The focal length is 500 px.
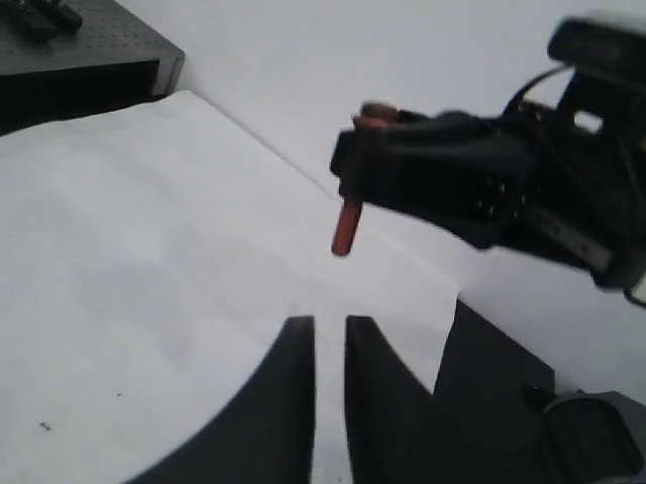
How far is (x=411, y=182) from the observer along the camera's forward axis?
0.19 metres

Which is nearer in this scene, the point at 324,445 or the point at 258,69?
the point at 324,445

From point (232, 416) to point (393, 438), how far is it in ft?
0.08

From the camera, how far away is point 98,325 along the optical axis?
0.47 meters

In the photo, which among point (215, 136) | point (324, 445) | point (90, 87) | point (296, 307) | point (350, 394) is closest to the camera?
point (350, 394)

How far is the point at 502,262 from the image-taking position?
0.76m

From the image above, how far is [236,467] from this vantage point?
62mm

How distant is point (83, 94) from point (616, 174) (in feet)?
2.23

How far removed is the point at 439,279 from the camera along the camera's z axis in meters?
0.81

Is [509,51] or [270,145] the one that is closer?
[509,51]

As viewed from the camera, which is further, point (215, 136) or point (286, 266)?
point (215, 136)

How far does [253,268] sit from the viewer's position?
0.62 meters

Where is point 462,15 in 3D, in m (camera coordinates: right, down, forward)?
(0.175, -0.259, 0.633)

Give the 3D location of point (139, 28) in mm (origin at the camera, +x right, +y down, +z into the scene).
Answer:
(-302, -316, 827)

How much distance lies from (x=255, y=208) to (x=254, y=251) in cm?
9.2

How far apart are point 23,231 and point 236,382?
26.4 centimetres

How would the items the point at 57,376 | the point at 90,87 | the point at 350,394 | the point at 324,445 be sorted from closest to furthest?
the point at 350,394, the point at 57,376, the point at 324,445, the point at 90,87

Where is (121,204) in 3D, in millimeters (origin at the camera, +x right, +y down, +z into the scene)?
(-242, -20, 601)

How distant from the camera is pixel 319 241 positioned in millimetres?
726

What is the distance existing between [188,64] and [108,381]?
57.4 cm

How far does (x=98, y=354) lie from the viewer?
0.45 meters

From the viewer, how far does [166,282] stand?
543 millimetres

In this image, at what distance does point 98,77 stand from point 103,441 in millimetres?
500
